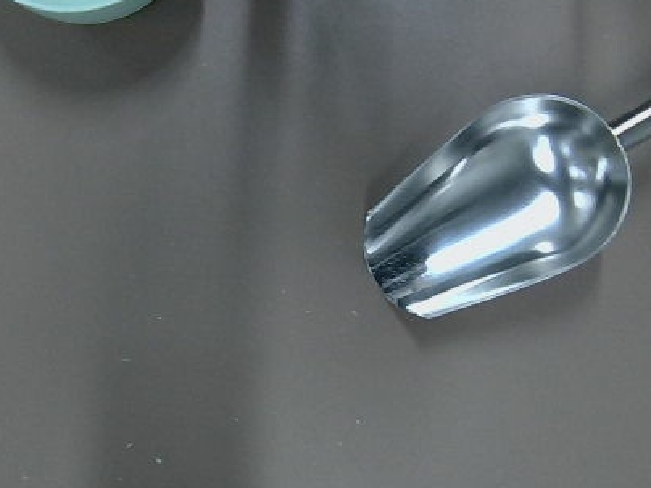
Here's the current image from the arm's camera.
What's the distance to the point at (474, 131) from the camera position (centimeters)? approx. 42.9 centimeters
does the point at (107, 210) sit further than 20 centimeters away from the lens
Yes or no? yes
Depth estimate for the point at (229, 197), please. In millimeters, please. approx. 450 millimeters
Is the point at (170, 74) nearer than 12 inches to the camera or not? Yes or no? no
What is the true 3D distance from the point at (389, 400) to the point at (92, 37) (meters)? approx. 0.286 meters
